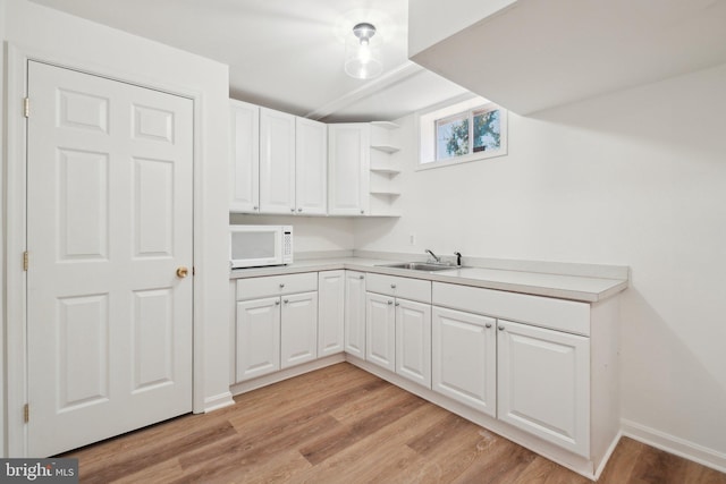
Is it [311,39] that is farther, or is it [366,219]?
[366,219]

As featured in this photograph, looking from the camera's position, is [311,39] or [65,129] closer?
[65,129]

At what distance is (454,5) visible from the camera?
1.32 meters

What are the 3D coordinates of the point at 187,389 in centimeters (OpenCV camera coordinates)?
(-113, 95, 213)

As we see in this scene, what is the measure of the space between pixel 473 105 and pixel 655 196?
1.44 m

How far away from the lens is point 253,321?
8.14ft

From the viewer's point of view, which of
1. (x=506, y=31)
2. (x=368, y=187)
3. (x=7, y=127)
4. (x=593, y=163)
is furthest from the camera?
(x=368, y=187)

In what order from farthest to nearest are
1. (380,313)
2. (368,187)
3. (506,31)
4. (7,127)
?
(368,187)
(380,313)
(7,127)
(506,31)

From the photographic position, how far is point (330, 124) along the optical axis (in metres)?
3.27

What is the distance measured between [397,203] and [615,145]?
180 cm

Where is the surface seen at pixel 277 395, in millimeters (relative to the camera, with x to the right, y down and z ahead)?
(-630, 1127, 2441)

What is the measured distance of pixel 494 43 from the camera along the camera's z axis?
1.39 m

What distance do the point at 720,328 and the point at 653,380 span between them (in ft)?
1.41

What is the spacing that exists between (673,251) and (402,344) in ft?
5.58

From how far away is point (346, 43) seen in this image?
6.87 ft

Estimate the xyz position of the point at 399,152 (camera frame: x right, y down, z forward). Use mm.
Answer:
(369, -898, 3324)

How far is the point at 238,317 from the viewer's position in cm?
241

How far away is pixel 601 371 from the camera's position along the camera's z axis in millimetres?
1689

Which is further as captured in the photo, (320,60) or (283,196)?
(283,196)

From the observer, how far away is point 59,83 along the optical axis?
1.71 metres

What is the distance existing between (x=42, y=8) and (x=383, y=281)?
250 cm

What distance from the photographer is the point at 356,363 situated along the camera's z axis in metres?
2.97

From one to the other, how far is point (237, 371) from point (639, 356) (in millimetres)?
2554
